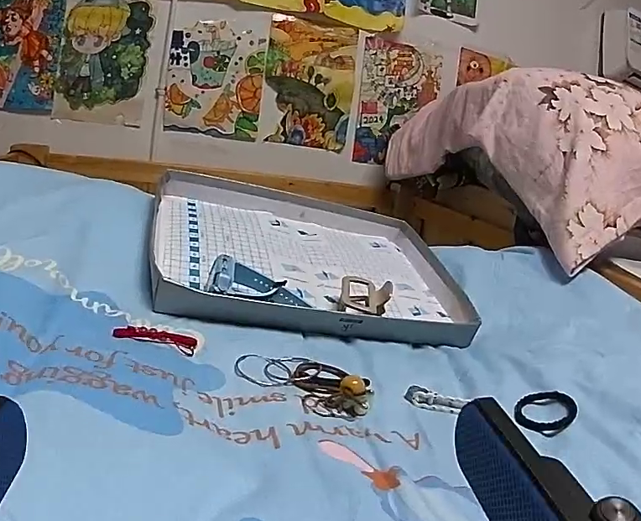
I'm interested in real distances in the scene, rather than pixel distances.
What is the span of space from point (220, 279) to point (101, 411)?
206 millimetres

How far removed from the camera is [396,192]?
1.480 metres

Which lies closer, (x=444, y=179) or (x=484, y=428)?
(x=484, y=428)

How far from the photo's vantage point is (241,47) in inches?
52.16

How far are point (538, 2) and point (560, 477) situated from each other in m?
1.853

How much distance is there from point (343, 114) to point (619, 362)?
3.766 feet

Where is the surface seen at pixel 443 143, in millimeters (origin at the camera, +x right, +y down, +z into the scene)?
(284, -263, 1137)

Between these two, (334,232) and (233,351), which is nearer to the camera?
(233,351)

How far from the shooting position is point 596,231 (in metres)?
0.732

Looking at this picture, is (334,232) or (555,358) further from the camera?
(334,232)

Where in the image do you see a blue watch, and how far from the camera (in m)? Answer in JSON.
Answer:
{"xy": [240, 275], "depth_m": 0.495}

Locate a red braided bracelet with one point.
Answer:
(156, 335)

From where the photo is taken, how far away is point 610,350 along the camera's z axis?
1.596ft

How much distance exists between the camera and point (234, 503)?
0.230 metres

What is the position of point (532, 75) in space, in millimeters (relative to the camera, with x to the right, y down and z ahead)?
(433, -361, 926)

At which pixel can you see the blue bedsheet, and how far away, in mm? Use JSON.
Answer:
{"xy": [80, 509], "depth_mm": 188}

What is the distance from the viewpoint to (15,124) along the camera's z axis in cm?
121.6

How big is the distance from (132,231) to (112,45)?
97.2 centimetres

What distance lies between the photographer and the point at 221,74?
4.373ft

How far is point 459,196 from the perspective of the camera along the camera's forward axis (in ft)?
4.109
